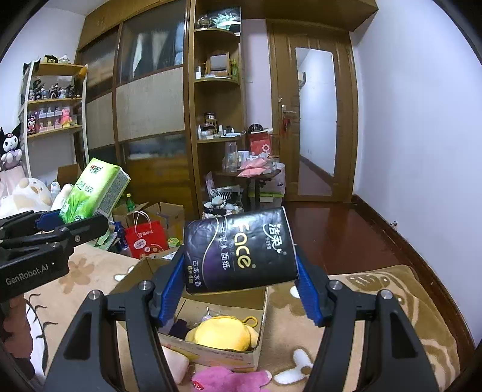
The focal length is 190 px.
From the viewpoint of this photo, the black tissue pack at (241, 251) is 96 millimeters away.
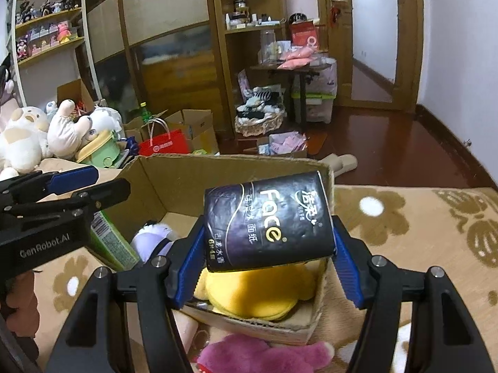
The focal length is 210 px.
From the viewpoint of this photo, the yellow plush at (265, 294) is 155 millimeters away.
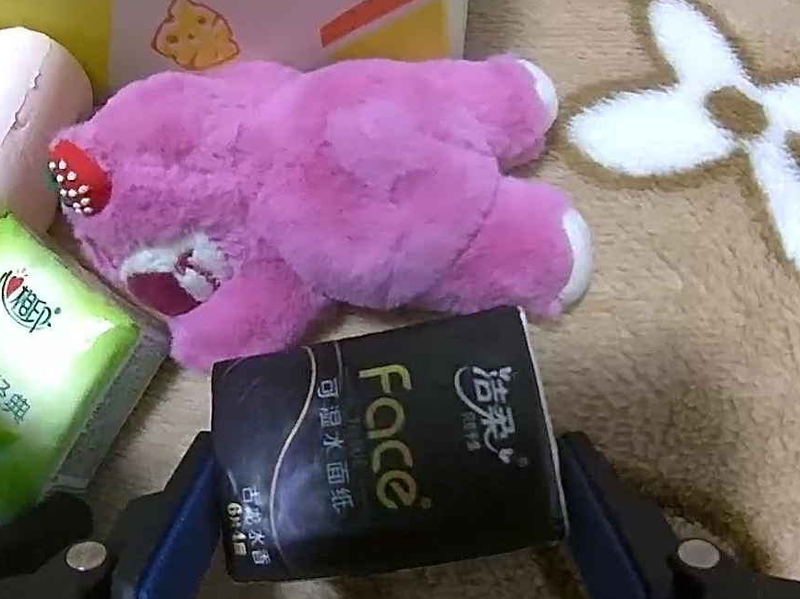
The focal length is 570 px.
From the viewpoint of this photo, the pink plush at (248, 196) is 105 millimeters away.
